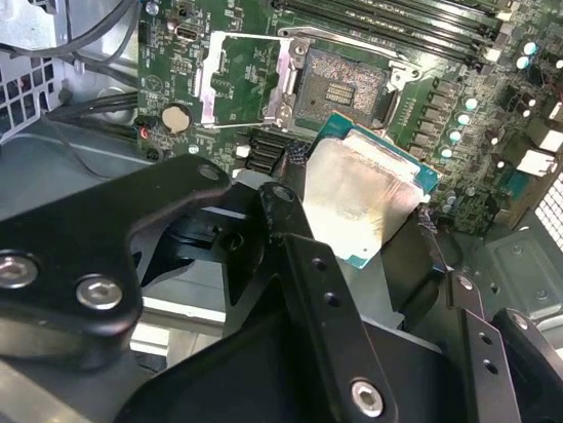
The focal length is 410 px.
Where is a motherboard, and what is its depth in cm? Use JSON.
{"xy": [444, 64], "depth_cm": 28.0}
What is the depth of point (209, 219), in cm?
10.1
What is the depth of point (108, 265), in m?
0.066
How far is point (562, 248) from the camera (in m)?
0.270
